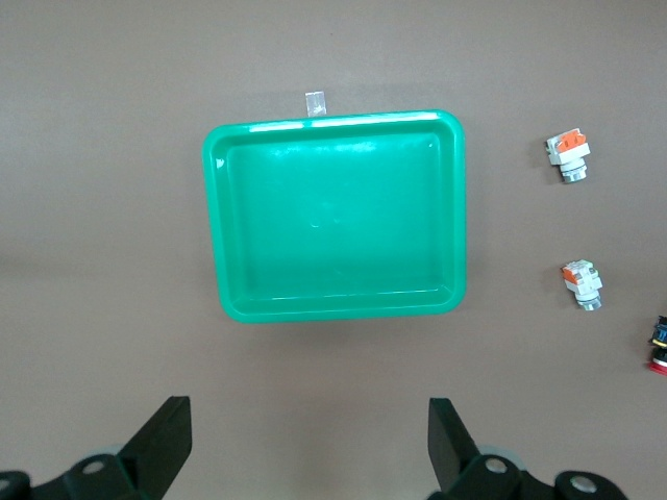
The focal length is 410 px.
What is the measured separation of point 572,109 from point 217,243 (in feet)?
1.633

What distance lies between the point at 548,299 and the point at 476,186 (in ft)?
0.645

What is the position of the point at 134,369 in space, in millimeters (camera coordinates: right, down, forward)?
(-315, 179, 626)

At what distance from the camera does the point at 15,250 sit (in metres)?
0.589

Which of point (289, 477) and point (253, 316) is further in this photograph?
point (289, 477)

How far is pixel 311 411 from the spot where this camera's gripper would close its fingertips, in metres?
0.504

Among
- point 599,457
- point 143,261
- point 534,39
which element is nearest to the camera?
point 534,39

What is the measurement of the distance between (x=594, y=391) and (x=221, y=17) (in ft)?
2.451

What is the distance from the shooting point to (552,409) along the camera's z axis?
0.616 meters

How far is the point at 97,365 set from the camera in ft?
2.055

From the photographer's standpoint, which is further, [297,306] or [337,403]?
[337,403]

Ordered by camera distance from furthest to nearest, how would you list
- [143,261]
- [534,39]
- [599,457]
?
[599,457]
[143,261]
[534,39]

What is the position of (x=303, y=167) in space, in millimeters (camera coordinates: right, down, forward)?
(-44, -118, 546)

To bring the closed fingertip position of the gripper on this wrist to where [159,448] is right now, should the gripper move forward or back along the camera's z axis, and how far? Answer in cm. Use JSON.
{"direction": "back", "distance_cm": 4.0}

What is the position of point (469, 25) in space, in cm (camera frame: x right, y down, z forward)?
(16.7, -28.8, 50.3)

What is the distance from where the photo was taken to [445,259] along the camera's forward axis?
1.850 feet

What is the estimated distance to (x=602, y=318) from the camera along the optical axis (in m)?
0.581

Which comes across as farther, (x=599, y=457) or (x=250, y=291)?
(x=599, y=457)

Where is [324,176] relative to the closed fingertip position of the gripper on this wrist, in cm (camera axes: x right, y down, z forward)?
(-0.6, -16.8, 38.4)

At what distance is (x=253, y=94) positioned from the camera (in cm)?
52.9

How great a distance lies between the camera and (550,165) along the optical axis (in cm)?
53.6

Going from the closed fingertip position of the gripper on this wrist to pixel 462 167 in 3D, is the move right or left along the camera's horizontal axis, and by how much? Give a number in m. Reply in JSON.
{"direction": "right", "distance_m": 0.171}

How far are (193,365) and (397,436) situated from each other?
339mm

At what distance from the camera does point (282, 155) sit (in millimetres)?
543

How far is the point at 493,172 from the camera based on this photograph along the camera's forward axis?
1.774 feet

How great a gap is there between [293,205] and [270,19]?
0.238 m

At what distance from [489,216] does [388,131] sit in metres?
0.180
